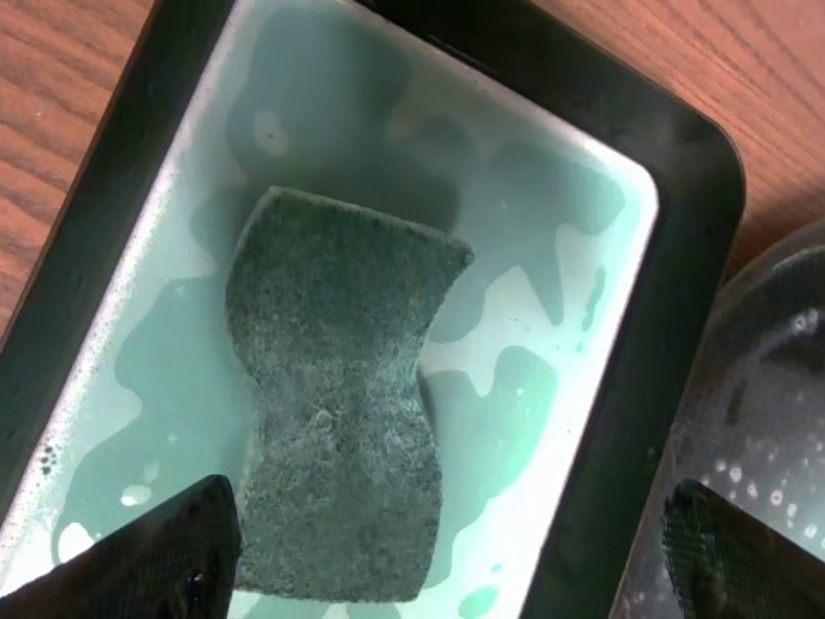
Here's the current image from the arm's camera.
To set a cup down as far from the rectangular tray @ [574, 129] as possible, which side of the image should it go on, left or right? left
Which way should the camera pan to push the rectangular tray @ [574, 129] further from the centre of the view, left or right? left
